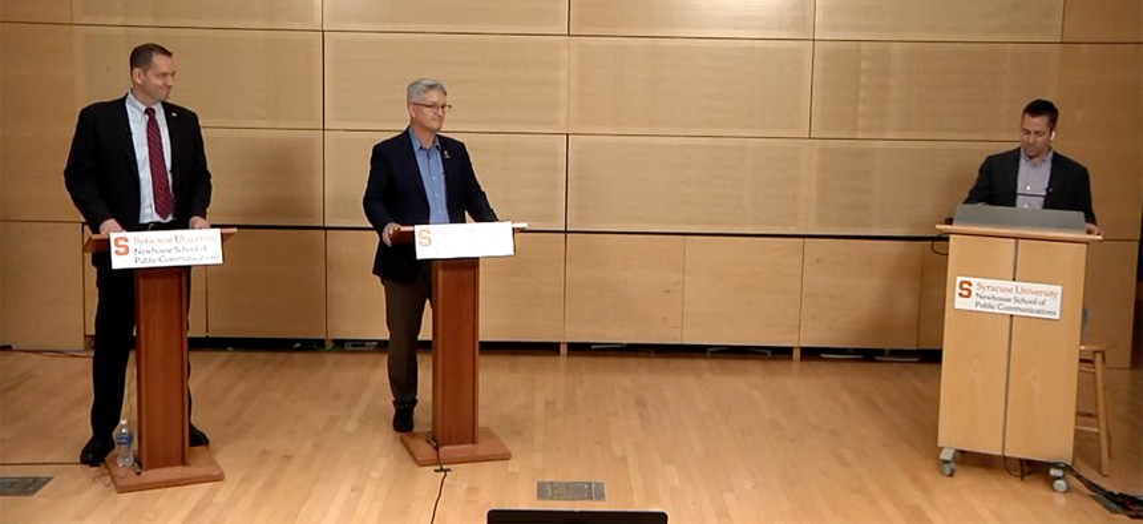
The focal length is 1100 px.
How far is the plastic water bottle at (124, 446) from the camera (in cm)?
446.1
